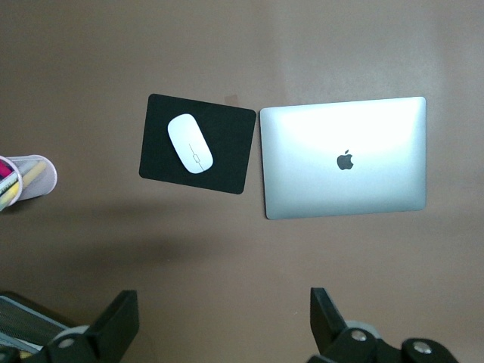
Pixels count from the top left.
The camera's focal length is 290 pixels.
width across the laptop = 21.0 cm
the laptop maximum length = 30.4 cm
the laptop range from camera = 54.7 cm
